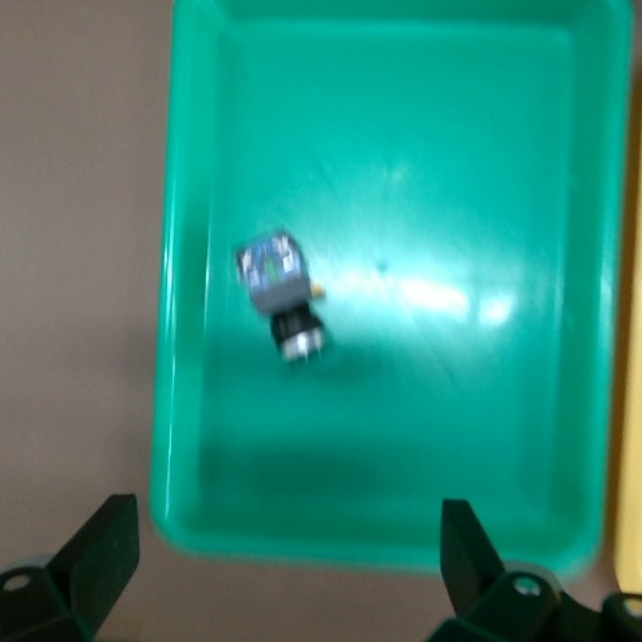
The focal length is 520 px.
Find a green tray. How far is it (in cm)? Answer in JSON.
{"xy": [404, 135], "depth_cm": 30.8}
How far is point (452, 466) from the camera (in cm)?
30.8
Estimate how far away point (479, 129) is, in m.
0.306
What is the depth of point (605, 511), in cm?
30.2
